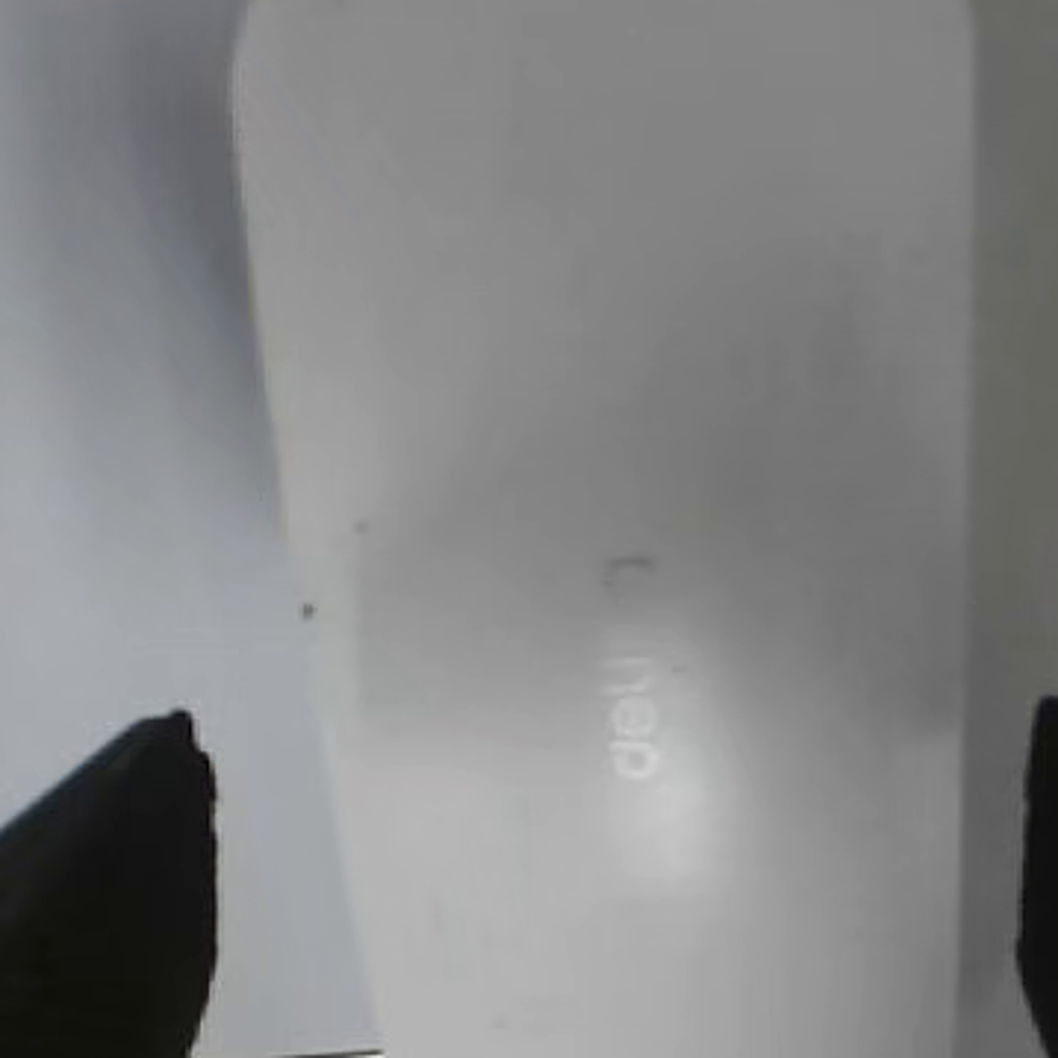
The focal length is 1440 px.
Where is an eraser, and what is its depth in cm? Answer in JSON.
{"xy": [611, 440], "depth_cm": 13.1}
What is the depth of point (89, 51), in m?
0.147
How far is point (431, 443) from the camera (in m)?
0.132
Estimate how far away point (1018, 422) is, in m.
0.174
